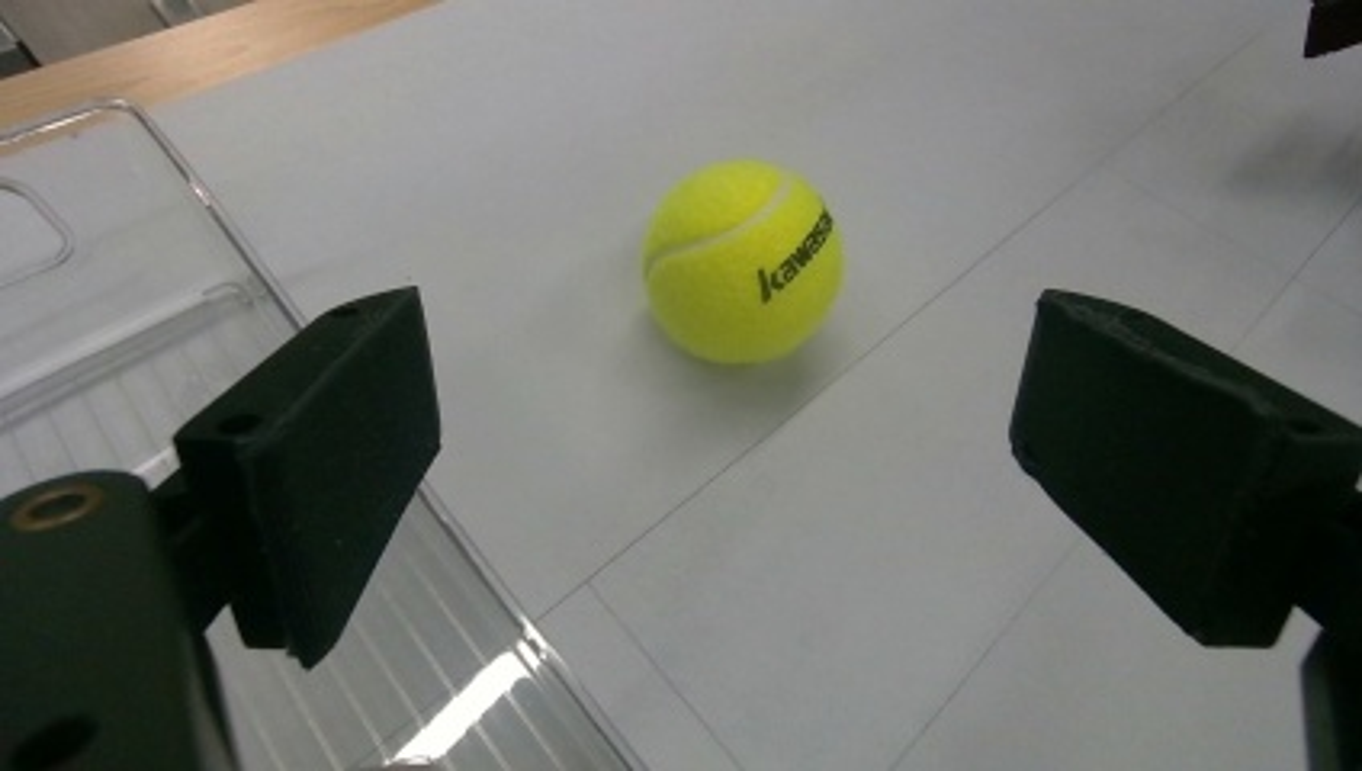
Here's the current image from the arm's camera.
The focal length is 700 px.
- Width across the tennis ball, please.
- Around 2.4 inches.
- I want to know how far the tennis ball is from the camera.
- Around 8.0 inches.
